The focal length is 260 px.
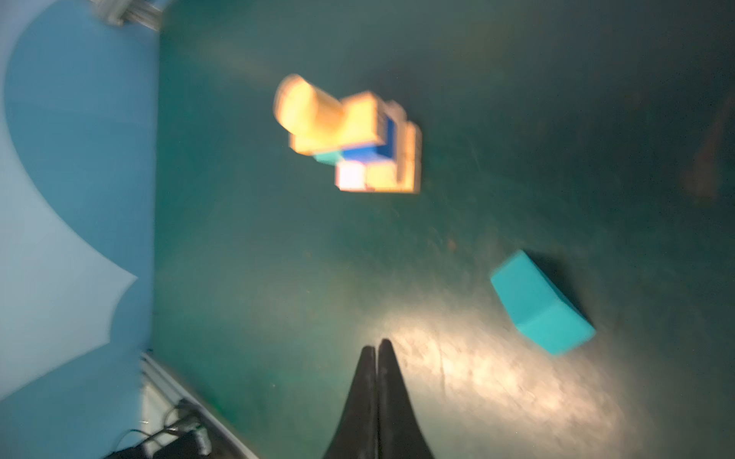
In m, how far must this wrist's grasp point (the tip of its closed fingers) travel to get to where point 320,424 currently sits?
0.256

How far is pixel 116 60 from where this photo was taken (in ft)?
1.764

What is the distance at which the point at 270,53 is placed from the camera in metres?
0.345

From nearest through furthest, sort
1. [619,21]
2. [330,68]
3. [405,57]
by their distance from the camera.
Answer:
1. [619,21]
2. [405,57]
3. [330,68]

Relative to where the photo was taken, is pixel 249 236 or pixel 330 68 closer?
pixel 330 68

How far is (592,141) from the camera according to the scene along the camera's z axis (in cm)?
16.0

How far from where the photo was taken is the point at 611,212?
15.4 centimetres

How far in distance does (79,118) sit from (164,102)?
0.469 feet

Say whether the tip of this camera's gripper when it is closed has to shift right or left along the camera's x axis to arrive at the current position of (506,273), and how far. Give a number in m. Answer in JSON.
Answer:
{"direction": "right", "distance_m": 0.097}

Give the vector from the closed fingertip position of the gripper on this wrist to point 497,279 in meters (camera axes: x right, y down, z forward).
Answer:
(0.092, -0.004, 0.090)

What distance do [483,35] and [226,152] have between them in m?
0.374

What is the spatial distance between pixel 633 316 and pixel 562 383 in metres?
0.058

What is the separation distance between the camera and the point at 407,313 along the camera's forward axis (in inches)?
8.92

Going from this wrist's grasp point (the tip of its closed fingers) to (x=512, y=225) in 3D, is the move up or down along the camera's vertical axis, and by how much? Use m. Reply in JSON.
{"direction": "up", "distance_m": 0.040}

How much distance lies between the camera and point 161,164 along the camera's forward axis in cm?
55.8

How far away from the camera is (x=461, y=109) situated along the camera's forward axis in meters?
0.204

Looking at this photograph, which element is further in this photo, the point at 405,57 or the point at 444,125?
the point at 405,57

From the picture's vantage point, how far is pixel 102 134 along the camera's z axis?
1.715 feet

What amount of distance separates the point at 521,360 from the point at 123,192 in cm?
73.8

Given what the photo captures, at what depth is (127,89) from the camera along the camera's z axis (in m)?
0.550

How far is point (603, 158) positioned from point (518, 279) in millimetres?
85

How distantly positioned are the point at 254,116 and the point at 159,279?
0.432 metres

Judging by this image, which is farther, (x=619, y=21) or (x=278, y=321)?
(x=278, y=321)

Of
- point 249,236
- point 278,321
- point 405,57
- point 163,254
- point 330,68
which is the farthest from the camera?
point 163,254

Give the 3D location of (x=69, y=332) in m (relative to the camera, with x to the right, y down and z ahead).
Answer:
(-0.582, 0.223, 0.501)

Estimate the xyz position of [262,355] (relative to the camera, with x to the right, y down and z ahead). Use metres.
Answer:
(-0.142, 0.180, 0.341)

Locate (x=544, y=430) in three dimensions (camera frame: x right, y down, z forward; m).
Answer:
(0.115, 0.136, 0.170)
